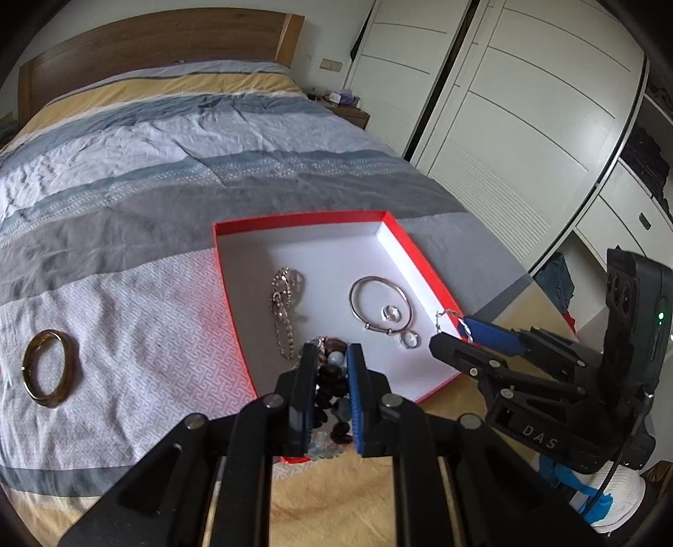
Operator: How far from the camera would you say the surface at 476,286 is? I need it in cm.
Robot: 32.9 cm
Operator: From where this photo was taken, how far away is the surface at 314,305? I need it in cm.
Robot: 23.8 cm
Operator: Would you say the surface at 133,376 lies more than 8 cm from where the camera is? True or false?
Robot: true
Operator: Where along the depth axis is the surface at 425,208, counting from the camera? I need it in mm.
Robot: 436 mm
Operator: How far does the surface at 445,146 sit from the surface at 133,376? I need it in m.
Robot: 1.438 m
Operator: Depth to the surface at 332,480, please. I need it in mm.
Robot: 145 mm
